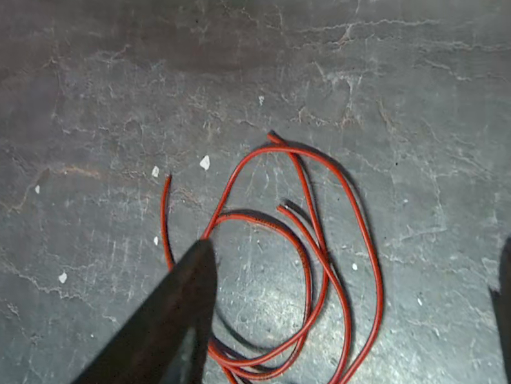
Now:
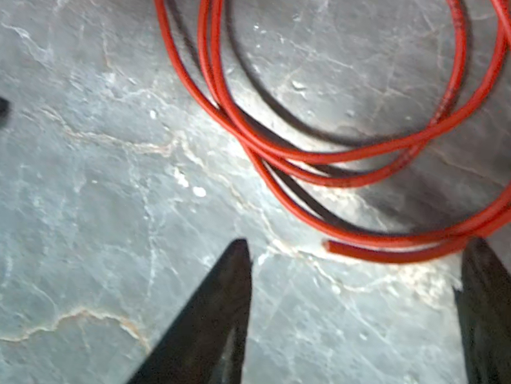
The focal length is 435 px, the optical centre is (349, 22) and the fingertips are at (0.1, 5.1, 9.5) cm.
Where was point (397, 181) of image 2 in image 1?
[295, 367]
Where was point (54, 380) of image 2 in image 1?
out of view
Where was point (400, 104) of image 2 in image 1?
[288, 319]
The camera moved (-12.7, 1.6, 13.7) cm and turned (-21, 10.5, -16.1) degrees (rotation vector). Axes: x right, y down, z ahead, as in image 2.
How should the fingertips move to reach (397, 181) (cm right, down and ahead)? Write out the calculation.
Match in image 1: (295, 367)
Lens distortion: small
With the camera's turn undone = (295, 367) rotated by (21, -10.5, 16.1) degrees = (166, 137)
Disparity in x = 166 - 397 = -231 px
Pixels from centre = 166 - 349 = -183 px
Depth = (focal length · move right - pixels from centre · move ahead) / disparity = (435 · (-12.7) - (-183) · 13.7) / (-231) = (-5524.5 - (-2507.1)) / (-231) = -3017.4 / (-231) = 13.1 cm
Right of the camera ≈ 1.4 cm
Down from the camera ≈ 4.4 cm
From the fingertips = (right, down, depth) - fingertips = (1.4, 4.4, 13.1) - (0.1, 5.1, 9.5) = (1.3, -0.7, 3.6) cm
Between the fingers? no
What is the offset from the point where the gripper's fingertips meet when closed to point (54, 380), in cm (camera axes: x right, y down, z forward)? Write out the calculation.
Match in image 1: out of view, so can't triangulate
Depth ≈ 16.6 cm
Right of the camera ≈ -11.3 cm
Down from the camera ≈ 12.8 cm
From the fingertips = (right, down, depth) - fingertips = (-11.3, 12.8, 16.6) - (0.1, 5.1, 9.5) = (-11.4, 7.7, 7.1) cm
Between the fingers? no
